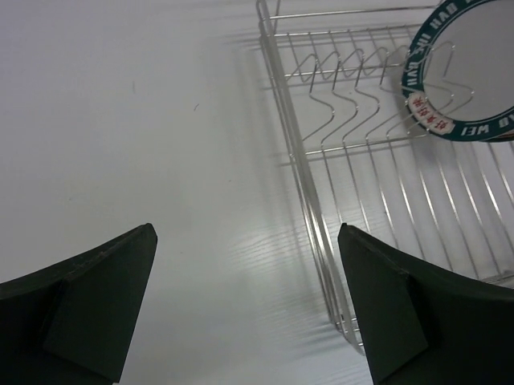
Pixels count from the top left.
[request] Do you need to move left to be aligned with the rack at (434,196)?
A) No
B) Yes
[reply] A) No
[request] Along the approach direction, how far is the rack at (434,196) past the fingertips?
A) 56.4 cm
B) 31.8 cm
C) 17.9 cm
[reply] C) 17.9 cm
